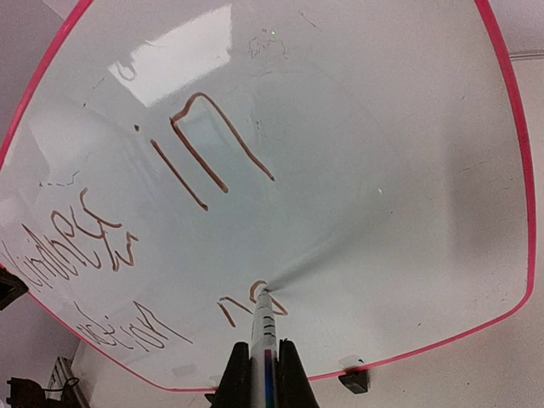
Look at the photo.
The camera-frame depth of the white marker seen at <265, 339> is 10cm.
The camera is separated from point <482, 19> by 7cm.
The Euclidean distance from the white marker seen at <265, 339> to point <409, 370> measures 18cm.
